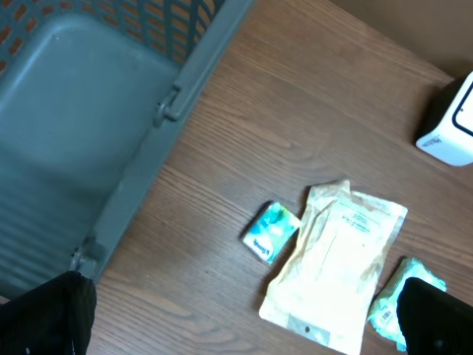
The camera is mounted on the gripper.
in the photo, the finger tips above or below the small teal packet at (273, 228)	below
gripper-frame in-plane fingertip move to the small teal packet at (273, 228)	right by 4.2 centimetres / down by 18.2 centimetres
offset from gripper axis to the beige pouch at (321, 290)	right by 10.8 centimetres / down by 25.7 centimetres
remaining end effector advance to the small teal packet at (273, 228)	29.4 centimetres
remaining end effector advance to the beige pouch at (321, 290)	25.4 centimetres
